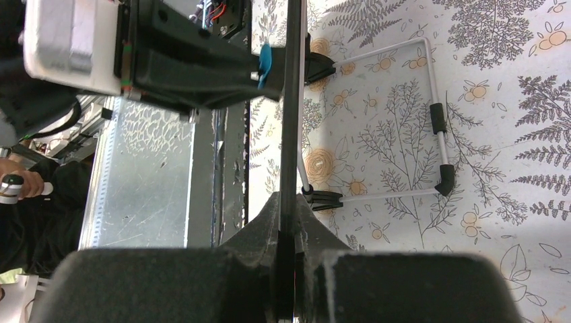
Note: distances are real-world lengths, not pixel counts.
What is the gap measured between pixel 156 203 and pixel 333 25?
41.1cm

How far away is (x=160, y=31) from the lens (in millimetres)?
195

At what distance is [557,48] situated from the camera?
0.22 m

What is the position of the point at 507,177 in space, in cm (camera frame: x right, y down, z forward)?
(16.7, 0.9, 22.0)

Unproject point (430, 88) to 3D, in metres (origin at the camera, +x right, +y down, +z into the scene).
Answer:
(0.132, -0.071, 0.269)

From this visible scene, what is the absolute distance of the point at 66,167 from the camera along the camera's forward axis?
97.4 cm

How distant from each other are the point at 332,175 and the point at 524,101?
0.572 ft

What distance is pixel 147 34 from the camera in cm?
19.6

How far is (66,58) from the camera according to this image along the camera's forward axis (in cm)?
15.2

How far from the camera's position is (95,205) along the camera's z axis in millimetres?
693

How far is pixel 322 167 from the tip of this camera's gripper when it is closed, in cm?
17.9

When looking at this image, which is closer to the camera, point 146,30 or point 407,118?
point 146,30

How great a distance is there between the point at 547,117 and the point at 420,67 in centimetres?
11.0

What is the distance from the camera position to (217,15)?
1.705 feet

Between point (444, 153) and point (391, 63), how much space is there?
110 mm

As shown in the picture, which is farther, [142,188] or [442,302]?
[142,188]

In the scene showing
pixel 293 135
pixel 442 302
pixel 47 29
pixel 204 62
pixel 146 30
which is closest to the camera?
pixel 442 302

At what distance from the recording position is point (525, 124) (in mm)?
220

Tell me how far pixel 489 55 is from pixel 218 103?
23.9 cm

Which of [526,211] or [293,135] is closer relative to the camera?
[293,135]

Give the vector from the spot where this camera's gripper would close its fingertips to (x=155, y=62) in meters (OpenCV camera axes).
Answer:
(-0.087, -0.085, 0.042)

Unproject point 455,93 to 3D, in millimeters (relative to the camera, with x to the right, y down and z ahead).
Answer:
(148, -64, 256)

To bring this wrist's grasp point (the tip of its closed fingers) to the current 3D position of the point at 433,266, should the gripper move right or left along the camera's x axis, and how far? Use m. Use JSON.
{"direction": "right", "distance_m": 0.017}

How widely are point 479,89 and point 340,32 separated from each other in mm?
174

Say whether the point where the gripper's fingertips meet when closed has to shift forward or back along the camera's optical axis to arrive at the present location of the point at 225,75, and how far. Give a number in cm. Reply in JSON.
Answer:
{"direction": "forward", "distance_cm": 8.0}

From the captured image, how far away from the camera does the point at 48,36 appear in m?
0.14

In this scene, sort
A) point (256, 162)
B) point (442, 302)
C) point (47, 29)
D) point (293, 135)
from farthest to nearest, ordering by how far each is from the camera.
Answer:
point (256, 162)
point (47, 29)
point (293, 135)
point (442, 302)
